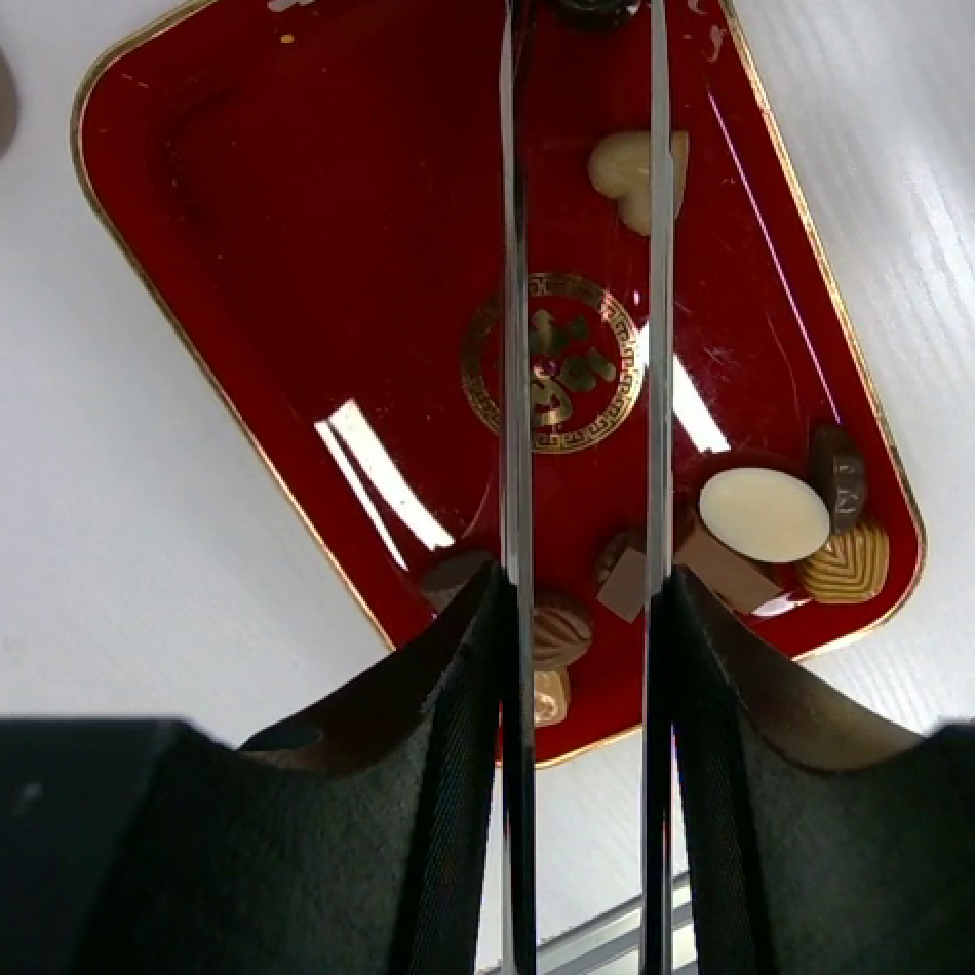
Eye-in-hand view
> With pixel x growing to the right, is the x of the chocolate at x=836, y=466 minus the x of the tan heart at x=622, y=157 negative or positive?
positive
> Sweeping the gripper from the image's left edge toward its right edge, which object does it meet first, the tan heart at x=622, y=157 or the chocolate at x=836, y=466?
the tan heart
